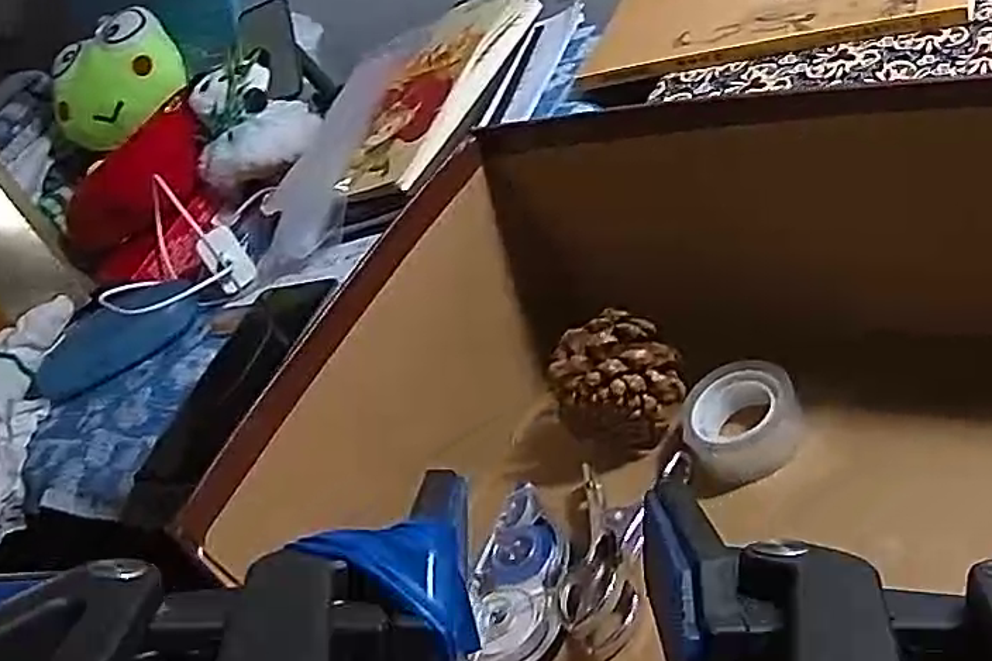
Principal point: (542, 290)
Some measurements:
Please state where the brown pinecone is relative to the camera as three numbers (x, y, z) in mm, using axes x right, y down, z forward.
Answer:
[20, 49, 363]
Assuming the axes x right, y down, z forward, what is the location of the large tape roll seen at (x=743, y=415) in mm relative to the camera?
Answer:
[66, 63, 371]
